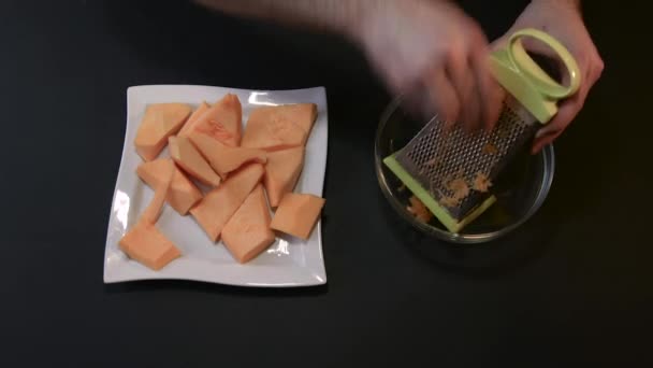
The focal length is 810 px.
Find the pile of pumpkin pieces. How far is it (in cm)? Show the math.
Pixel: (222, 175)
Edge pixels: (121, 238), (302, 158)
Size in the image = √((302 − 121)² + (238 − 158)²) = 198 px
True size ≈ 24.0 cm
Depth = focal length × true size ÷ size in the image = 810 × 24.0 ÷ 198 = 98.2 cm
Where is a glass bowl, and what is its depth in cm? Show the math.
Pixel: (506, 188)
Edge pixels: (375, 156), (538, 208)
Size in the image = √((538 − 375)² + (208 − 156)²) = 171 px
True size ≈ 20.5 cm
Depth = focal length × true size ÷ size in the image = 810 × 20.5 ÷ 171 = 97.1 cm
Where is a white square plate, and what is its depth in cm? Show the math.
Pixel: (186, 229)
Edge pixels: (113, 206), (321, 195)
Size in the image = √((321 − 113)² + (206 − 195)²) = 208 px
True size ≈ 24.9 cm
Depth = focal length × true size ÷ size in the image = 810 × 24.9 ÷ 208 = 97.0 cm
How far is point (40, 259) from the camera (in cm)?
97.9
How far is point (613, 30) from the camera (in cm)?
110.3
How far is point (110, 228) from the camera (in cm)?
96.7
